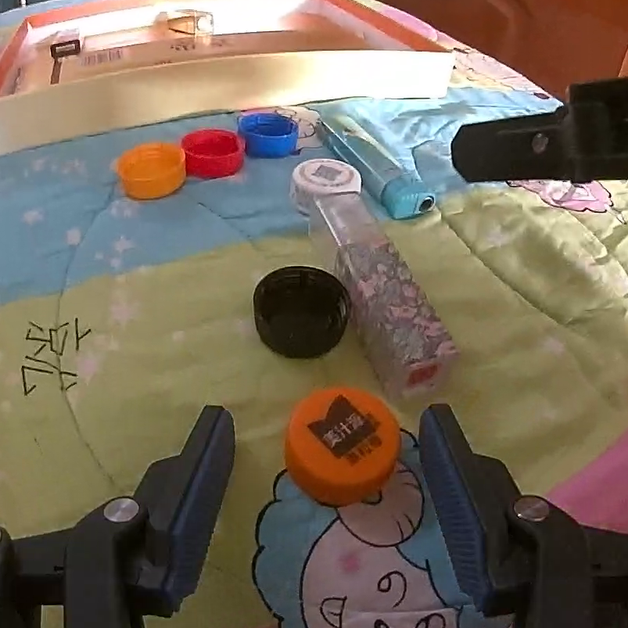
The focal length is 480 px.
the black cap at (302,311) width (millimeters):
30
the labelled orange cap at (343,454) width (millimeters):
28
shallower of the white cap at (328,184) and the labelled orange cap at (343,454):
labelled orange cap
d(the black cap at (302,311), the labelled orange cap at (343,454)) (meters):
0.05
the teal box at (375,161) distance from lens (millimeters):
216
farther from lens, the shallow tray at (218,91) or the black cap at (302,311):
shallow tray
